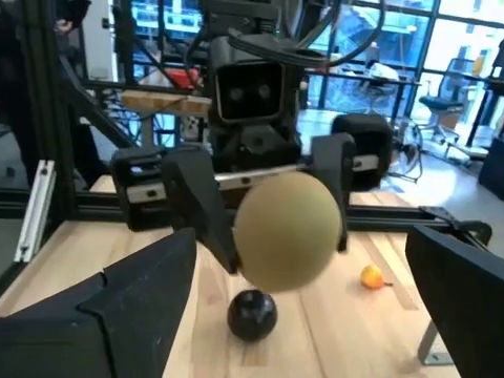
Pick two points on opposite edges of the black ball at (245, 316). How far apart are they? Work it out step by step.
Physical span ≈ 5.5 cm
Edges: (228, 316), (276, 316)
Span in pixels = 276 − 228 = 48 px
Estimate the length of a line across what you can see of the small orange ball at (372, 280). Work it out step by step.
Physical span ≈ 3.6 cm
Edges: (366, 266), (376, 289)
Span in pixels = √((376 − 366)² + (289 − 266)²) = 25 px
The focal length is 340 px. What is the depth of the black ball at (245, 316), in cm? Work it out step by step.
Depth = focal length × physical span / span in pixels = 340 × 5.5 / 48 = 39.0 cm
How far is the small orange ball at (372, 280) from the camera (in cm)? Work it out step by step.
Depth = focal length × physical span / span in pixels = 340 × 3.6 / 25 = 49.0 cm
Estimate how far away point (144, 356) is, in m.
0.074
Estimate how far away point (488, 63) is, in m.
3.854
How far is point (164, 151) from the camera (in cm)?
20.9
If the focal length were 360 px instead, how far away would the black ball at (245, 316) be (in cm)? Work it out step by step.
Depth = focal length × physical span / span in pixels = 360 × 5.5 / 48 = 41.2 cm
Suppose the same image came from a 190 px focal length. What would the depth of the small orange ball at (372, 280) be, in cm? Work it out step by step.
Depth = focal length × physical span / span in pixels = 190 × 3.6 / 25 = 27.4 cm
